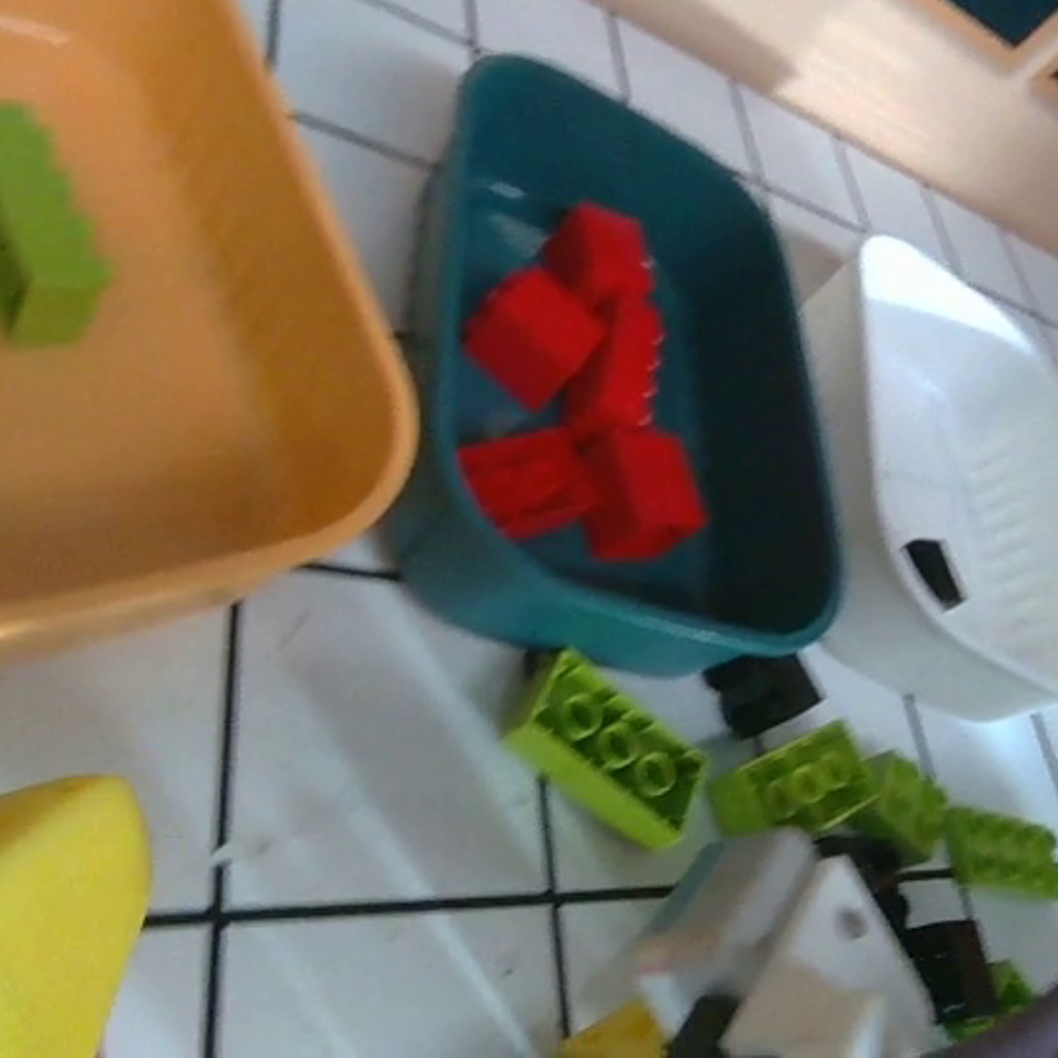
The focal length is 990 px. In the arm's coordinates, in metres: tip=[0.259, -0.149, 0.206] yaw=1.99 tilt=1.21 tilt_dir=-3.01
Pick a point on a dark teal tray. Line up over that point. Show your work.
Dark teal tray: at (801, 584)
Going straight down, the gripper lands at: (109, 1044)
Error right in the image ≈ 0.181 m
Error up in the image ≈ 0.155 m
Image right, in the arm's axes = (cos(yaw), sin(yaw)) = (cos(1.99), sin(1.99)) = (-0.407, 0.913)
Image up, in the arm's axes = (-sin(yaw), cos(yaw)) = (-0.913, -0.407)
Move = error right · image right + error up · image up = 0.181 · (-0.407, 0.913) + 0.155 · (-0.913, -0.407) = (-0.215, 0.102) m
Goal = tip + move = (0.259, -0.149) + (-0.215, 0.102) = (0.044, -0.047) m
Length of the move = √((-0.215)² + 0.102²) = 0.238 m
Lined up already (within 0.02 m)? 0.238 ≥ 0.02, so no
